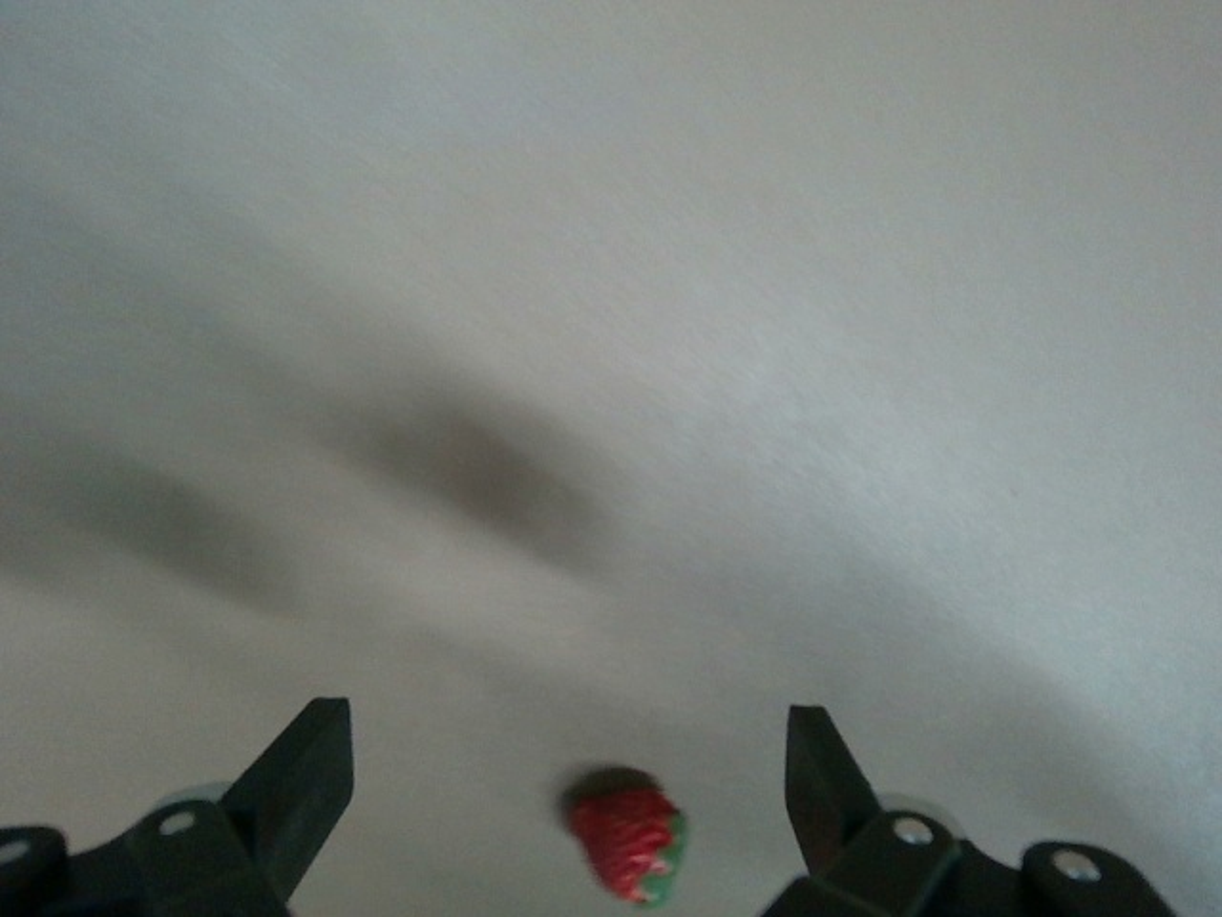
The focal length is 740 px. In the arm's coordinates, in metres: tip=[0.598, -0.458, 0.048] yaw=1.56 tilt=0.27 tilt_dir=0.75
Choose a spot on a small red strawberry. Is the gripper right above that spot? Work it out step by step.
Small red strawberry: pixel (631, 831)
Where the gripper would land: (548, 637)
Error right in the image ~ 0.020 m
Error up in the image ~ -0.056 m
Image right, in the arm's axes = (cos(yaw), sin(yaw)) = (cos(1.56), sin(1.56)) = (0.011, 1.000)
Image up, in the arm's axes = (-sin(yaw), cos(yaw)) = (-1.000, 0.011)
Move = error right * image right + error up * image up = 0.020 * (0.011, 1.000) + (-0.056) * (-1.000, 0.011) = (0.056, 0.019) m
Goal = tip + move = (0.598, -0.458) + (0.056, 0.019) = (0.654, -0.439) m
Distance to move = sqrt(0.056**2 + 0.019**2) = 0.059 m
Lined up (within 0.02 m)? 0.059 >= 0.02, so no
